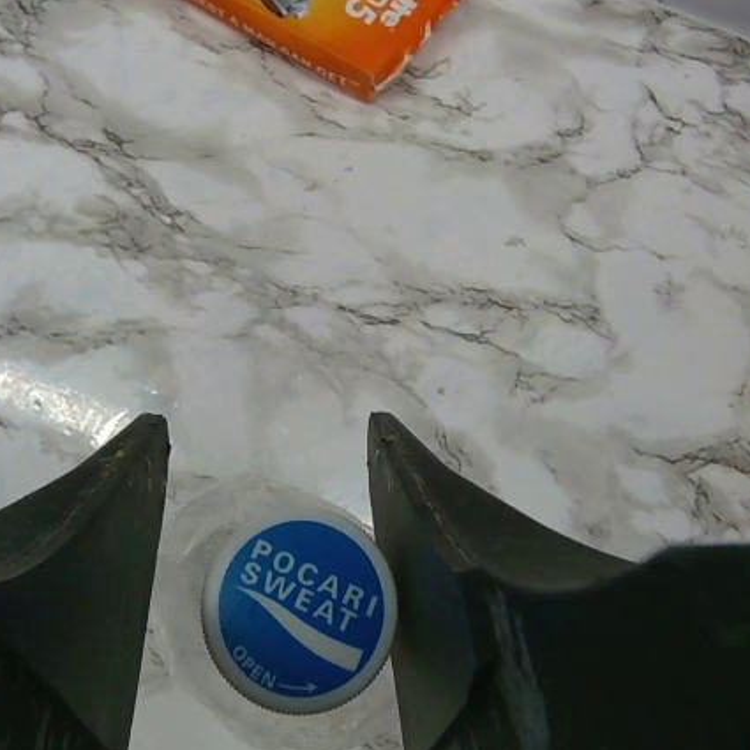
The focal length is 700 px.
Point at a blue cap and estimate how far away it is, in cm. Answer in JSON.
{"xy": [299, 592], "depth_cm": 9.6}
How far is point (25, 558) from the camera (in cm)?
7.7
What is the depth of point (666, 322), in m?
0.33
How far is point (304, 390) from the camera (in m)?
0.32
